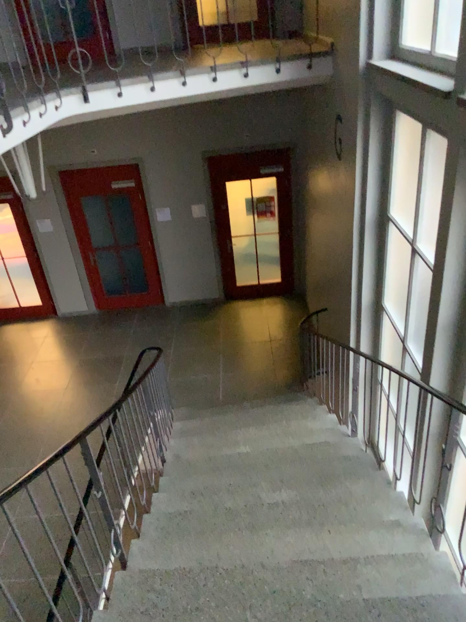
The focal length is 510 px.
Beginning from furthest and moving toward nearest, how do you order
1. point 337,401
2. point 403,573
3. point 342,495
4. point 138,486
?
point 337,401, point 342,495, point 138,486, point 403,573

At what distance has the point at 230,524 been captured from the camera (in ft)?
9.81

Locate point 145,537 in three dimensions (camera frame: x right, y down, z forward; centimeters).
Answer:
(-50, 134, 295)

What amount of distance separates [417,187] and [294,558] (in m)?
2.45

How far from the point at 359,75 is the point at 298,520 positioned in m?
3.16

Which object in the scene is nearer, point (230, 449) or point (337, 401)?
point (230, 449)

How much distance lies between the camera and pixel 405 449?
10.5 feet

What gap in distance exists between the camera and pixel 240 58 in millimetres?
4543

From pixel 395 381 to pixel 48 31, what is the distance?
11.6 ft

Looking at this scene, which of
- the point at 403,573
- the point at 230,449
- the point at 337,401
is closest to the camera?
the point at 403,573

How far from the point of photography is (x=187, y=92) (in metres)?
4.56

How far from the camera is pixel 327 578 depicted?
2385 millimetres

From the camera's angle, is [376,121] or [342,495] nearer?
[342,495]

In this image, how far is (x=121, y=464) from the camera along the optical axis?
2.97 metres

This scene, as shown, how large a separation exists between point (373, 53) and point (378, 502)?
3043 mm

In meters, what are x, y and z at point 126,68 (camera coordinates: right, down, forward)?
(-0.90, -2.01, 4.38)

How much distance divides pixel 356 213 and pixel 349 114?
2.70 feet

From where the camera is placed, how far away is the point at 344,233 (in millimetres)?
4785

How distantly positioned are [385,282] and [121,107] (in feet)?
8.95

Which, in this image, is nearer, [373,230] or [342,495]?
[342,495]

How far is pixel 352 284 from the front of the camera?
15.5 feet

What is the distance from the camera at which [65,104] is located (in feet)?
13.5

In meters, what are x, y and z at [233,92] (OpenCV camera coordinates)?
(0.01, -1.92, 4.66)
